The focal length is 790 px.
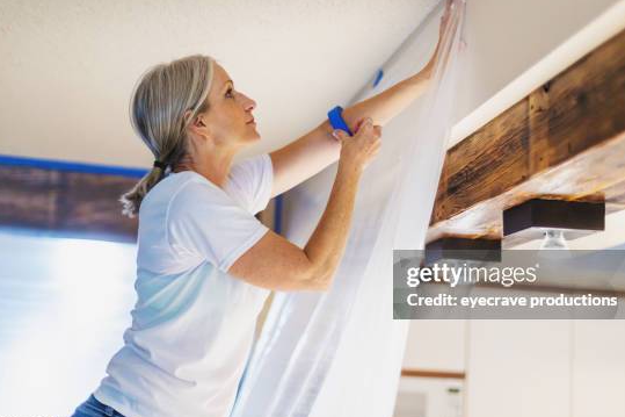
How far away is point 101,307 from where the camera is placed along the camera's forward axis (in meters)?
3.69

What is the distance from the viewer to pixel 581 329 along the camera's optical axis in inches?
158

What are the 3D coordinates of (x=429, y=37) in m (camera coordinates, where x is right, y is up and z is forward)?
(0.28, 0.41, 1.92)

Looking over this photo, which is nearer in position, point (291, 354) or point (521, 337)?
point (291, 354)

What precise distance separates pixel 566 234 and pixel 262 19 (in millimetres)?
953

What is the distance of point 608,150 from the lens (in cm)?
122

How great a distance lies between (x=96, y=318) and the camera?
3668mm

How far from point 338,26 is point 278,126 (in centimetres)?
94

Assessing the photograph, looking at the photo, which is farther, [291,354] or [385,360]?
[291,354]

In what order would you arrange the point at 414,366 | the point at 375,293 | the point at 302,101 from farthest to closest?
the point at 414,366, the point at 302,101, the point at 375,293

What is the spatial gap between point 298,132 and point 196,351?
176 cm

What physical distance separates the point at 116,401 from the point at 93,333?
2.37 meters

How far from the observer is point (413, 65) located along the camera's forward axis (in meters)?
1.98

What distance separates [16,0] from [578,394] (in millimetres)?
3172

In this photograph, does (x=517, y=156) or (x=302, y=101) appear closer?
(x=517, y=156)

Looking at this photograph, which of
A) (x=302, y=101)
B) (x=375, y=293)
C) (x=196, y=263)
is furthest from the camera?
(x=302, y=101)

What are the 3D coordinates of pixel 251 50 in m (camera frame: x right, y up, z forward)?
(-0.18, 0.46, 2.31)

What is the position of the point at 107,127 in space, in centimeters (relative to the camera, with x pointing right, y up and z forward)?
(-80, 32, 312)

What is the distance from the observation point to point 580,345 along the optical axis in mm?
3990

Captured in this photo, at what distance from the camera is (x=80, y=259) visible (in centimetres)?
375

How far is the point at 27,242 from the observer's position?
372 cm

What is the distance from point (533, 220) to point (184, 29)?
43.6 inches

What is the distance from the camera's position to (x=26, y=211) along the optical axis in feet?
12.3
